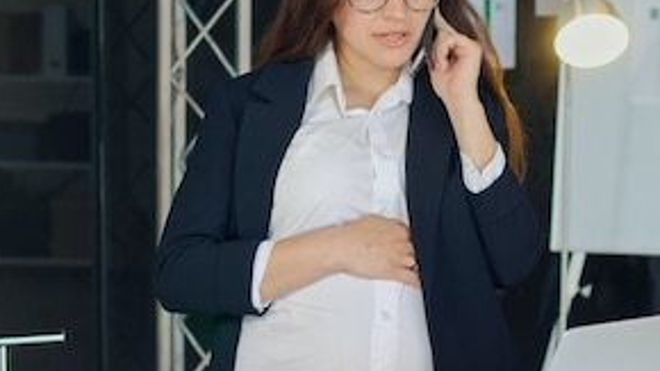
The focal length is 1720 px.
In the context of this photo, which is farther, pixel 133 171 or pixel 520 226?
pixel 133 171

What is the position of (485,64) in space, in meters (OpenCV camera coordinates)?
(0.24, -0.19, 2.63)

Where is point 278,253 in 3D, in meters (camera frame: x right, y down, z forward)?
(-0.07, 0.10, 2.45)

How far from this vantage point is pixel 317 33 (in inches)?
103

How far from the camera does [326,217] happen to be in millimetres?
2558

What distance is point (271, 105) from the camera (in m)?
2.61

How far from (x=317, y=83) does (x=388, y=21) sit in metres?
0.19

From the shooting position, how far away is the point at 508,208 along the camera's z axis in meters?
2.56

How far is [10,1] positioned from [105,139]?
39 cm

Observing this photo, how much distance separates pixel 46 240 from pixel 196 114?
46 cm

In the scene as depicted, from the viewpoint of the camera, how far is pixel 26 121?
405cm

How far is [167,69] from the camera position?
154 inches

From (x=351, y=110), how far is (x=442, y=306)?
0.33 meters

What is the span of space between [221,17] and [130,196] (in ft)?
1.58

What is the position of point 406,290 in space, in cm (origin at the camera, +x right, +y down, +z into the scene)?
(11, 15, 253)

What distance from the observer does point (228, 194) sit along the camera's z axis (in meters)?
2.59

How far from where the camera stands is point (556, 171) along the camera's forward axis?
404cm

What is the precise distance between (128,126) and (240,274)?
169 cm

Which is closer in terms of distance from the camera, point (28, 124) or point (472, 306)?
point (472, 306)

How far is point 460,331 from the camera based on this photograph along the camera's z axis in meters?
2.54

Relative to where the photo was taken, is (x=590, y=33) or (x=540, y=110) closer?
(x=590, y=33)
